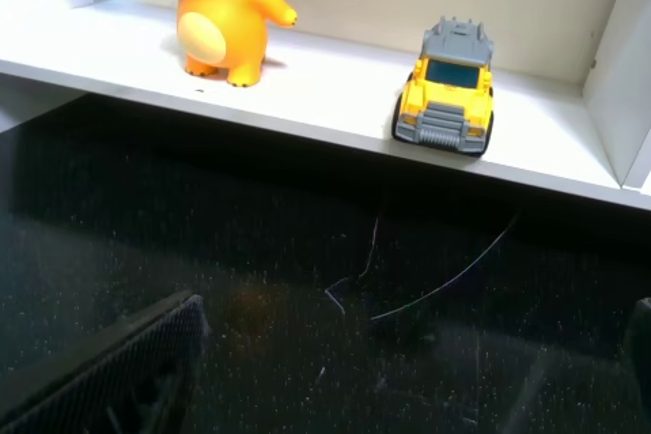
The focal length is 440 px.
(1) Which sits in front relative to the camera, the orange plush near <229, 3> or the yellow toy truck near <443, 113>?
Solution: the yellow toy truck
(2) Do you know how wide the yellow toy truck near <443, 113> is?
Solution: approximately 0.051m
